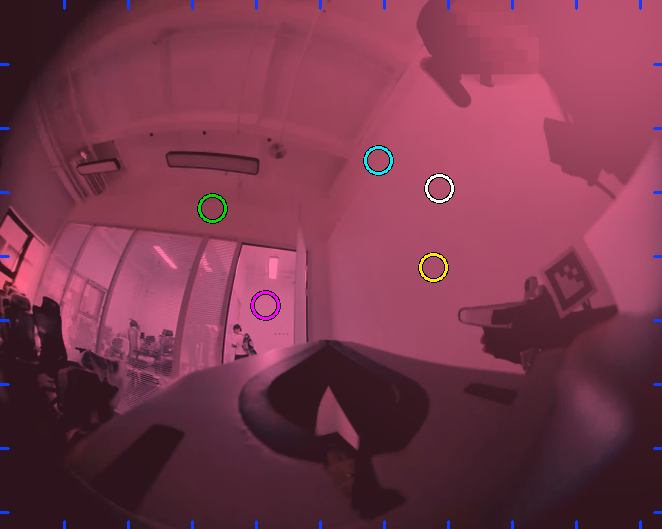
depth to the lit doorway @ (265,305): 456 cm
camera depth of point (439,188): 65 cm
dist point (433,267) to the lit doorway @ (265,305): 481 cm
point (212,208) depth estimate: 187 cm
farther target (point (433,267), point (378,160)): Point (378,160)
